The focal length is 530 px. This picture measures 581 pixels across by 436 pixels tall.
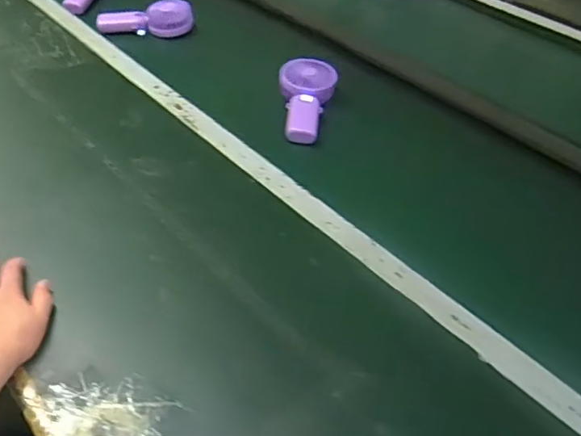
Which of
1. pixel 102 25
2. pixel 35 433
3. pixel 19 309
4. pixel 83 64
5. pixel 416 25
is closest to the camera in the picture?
pixel 35 433

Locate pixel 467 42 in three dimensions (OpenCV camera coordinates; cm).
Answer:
(36.1, -37.0, 123.3)

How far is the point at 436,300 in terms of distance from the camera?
2.053 feet

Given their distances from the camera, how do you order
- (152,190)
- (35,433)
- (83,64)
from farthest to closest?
(83,64) > (152,190) > (35,433)

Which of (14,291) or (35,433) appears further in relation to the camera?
(14,291)

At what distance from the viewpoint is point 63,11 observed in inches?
40.76

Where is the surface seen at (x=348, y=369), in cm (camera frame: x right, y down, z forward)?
(5.4, 15.4, 55.3)

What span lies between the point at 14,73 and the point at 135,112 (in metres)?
0.25

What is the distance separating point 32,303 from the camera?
1.686ft

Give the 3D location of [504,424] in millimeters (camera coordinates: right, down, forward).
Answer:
(207, 207, 570)

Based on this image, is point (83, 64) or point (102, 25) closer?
point (83, 64)

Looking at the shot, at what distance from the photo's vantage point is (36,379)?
479 millimetres

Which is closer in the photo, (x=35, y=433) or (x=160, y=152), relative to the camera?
(x=35, y=433)

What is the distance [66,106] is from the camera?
2.665ft

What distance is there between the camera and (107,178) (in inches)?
27.66

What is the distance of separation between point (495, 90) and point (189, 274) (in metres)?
0.86

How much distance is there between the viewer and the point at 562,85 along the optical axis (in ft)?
3.66

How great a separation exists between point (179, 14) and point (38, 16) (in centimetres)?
27.9

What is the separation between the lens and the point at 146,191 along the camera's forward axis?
0.70 m

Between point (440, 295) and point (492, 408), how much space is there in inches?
4.93

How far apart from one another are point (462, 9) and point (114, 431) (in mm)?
1114

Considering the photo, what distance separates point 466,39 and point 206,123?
2.251ft

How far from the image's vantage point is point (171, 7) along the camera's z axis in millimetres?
1005
